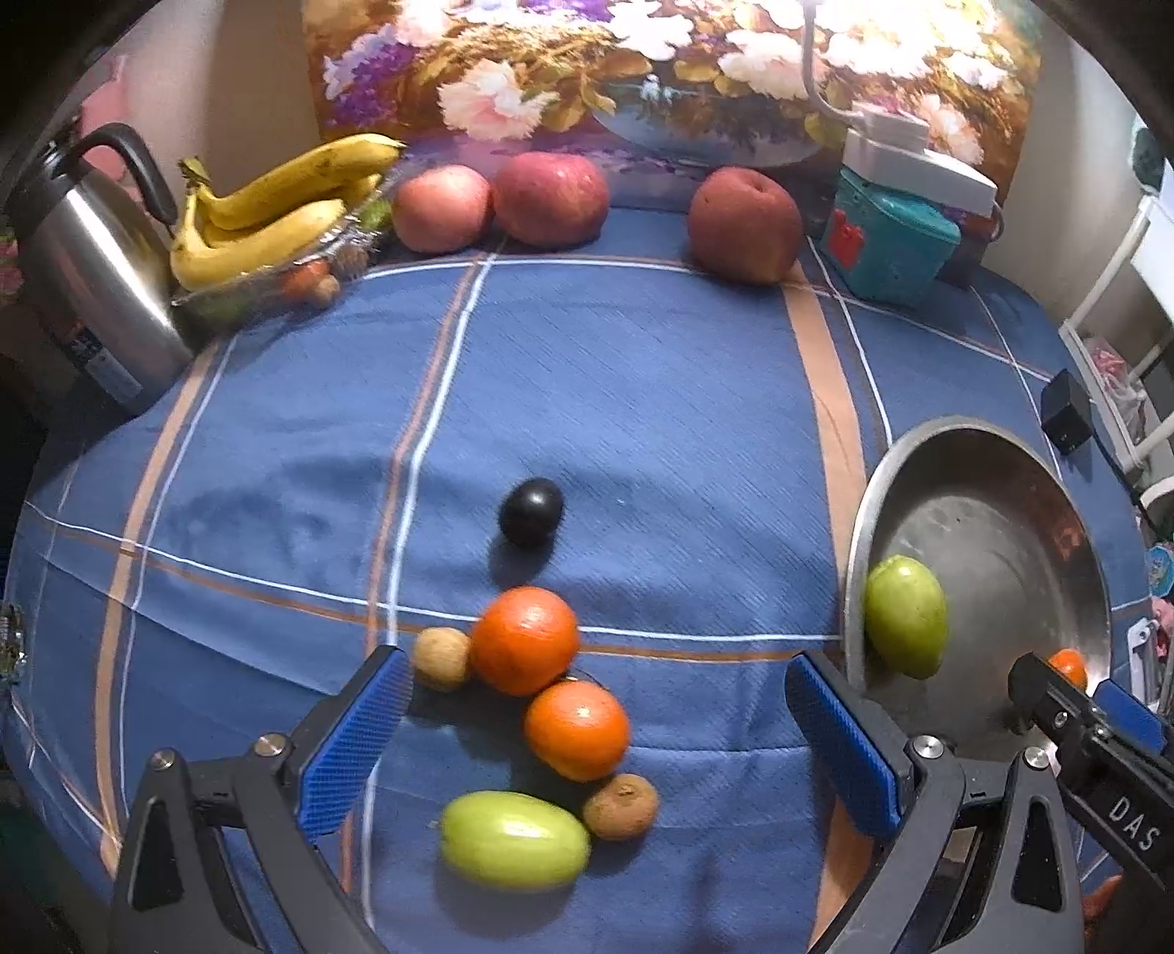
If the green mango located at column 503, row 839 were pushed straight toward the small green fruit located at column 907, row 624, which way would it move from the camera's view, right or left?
Right
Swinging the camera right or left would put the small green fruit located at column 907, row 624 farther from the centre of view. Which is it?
Left
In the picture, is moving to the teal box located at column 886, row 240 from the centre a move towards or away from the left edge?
Away from
